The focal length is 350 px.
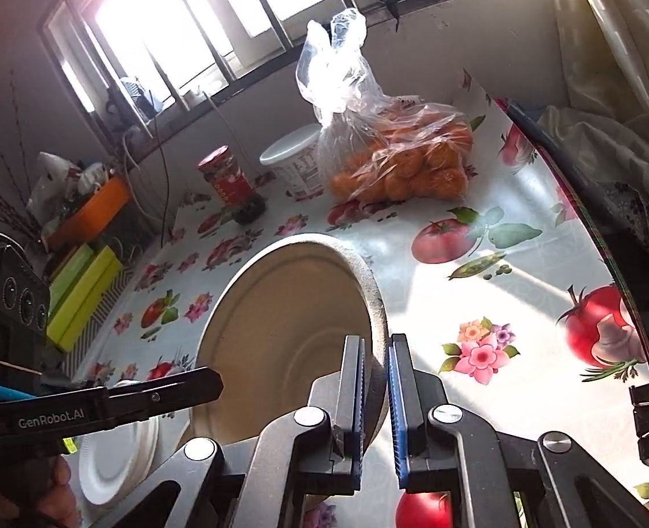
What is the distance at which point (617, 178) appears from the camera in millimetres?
381

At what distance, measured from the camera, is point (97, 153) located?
2.603 ft

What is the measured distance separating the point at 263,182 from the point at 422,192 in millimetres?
438

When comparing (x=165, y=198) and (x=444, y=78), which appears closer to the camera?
(x=444, y=78)

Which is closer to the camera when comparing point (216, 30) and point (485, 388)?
point (485, 388)

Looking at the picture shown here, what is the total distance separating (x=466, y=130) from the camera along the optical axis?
1.256ft

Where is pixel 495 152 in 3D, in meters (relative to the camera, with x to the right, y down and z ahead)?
(0.214, -0.142, 0.395)

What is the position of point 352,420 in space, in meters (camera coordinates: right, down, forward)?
(0.006, 0.037, 0.078)

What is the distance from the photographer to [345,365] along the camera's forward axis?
102 millimetres

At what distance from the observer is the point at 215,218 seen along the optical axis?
752 millimetres

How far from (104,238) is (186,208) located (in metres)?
0.24

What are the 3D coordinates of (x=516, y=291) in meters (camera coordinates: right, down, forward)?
(0.153, 0.023, 0.253)

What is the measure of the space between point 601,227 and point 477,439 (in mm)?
496

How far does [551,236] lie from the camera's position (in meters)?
0.27

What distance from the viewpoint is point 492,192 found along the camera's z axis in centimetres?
35.6

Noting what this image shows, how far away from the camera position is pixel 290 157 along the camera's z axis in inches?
20.63

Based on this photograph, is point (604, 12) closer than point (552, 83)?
Yes

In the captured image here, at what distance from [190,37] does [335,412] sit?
2.629 ft

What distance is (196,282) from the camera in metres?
0.56

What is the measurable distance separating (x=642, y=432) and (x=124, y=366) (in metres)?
0.64

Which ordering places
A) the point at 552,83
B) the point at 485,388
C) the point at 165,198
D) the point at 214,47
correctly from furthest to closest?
the point at 165,198
the point at 214,47
the point at 552,83
the point at 485,388

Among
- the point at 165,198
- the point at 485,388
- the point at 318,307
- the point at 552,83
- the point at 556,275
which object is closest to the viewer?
the point at 318,307

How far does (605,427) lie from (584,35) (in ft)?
1.84
